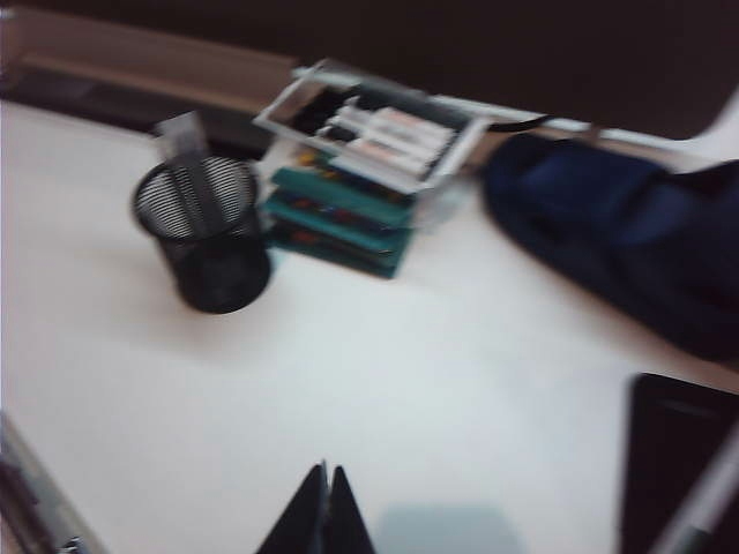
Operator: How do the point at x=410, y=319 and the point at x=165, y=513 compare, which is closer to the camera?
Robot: point at x=165, y=513
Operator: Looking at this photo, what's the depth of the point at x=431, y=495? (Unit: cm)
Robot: 35.7
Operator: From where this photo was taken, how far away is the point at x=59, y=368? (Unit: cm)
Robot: 41.1
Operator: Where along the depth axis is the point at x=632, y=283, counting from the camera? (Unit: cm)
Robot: 40.6
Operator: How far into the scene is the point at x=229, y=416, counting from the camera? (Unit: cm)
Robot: 38.8
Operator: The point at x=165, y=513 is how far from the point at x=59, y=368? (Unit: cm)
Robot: 14.9
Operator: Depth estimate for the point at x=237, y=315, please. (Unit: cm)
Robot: 43.6
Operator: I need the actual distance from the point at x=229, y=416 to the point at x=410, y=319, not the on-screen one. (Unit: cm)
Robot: 15.9
